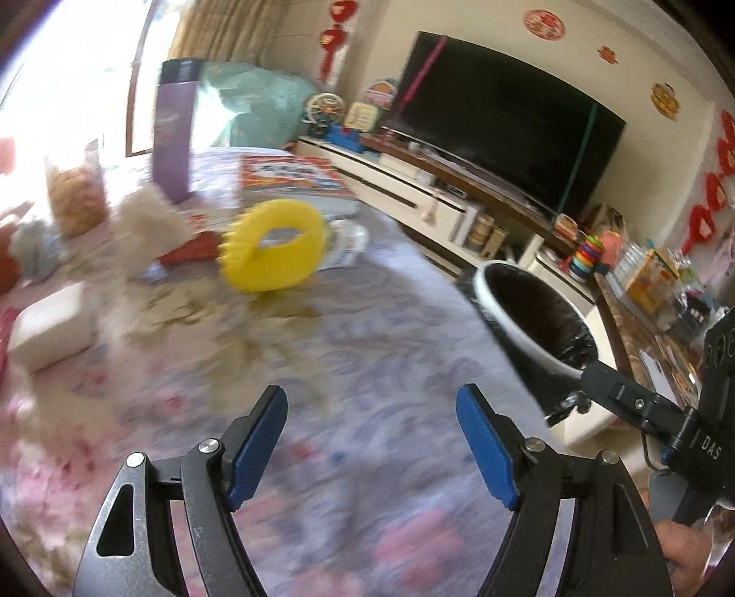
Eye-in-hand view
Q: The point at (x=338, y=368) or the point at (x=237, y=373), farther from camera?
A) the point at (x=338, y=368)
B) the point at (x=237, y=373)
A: A)
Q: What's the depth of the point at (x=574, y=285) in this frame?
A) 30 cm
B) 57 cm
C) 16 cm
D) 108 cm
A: D)
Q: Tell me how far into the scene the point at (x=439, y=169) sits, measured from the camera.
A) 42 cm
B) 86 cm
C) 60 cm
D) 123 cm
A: D)
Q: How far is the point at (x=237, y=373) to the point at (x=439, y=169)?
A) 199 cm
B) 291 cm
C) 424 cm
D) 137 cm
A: D)
